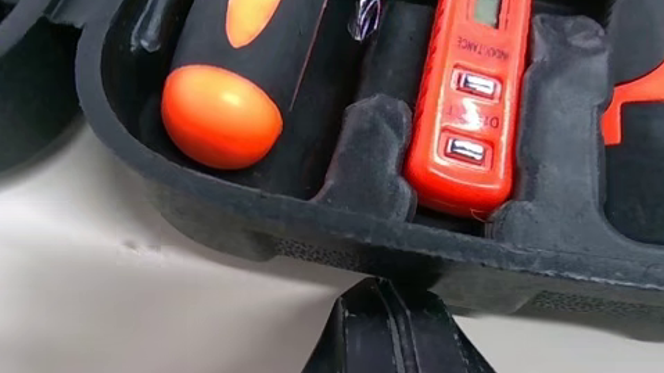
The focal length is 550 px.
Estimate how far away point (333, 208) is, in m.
0.080
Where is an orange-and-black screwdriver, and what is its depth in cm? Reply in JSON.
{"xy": [252, 18], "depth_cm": 9.5}
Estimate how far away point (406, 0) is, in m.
0.119
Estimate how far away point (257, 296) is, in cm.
10.3
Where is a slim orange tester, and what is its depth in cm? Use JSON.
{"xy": [459, 164], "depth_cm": 9.0}
